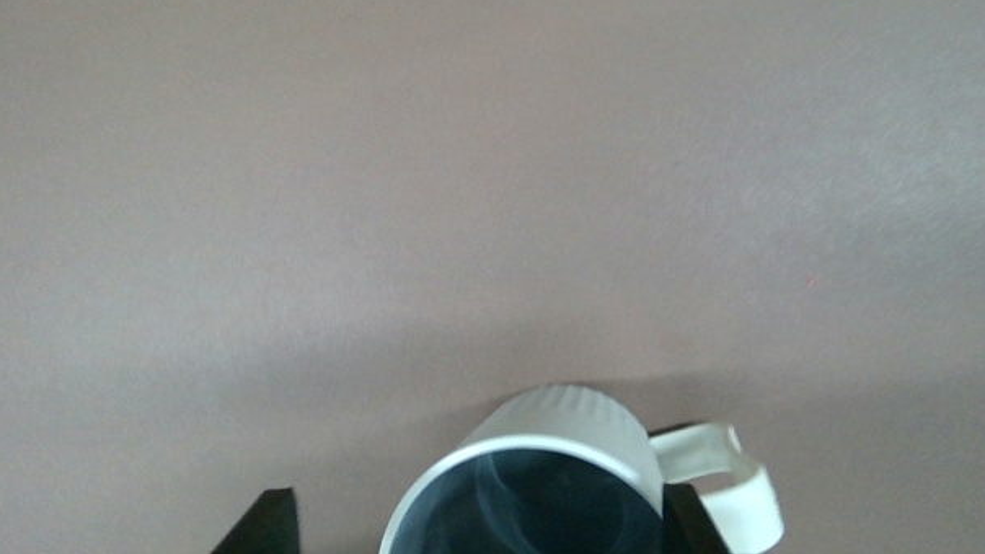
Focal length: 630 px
- In the gripper's own coordinates, how far up or down is the cup at (534, 528) from its approach axis, in centimeters?
- down: 4.4 cm
- How far should the hand move laterally to line up with the cup at (534, 528), in centimeters?
- right: 1.6 cm
- Would a 10 cm advance of the TCP along its approach vector fall short of the cup at (534, 528)?
- no
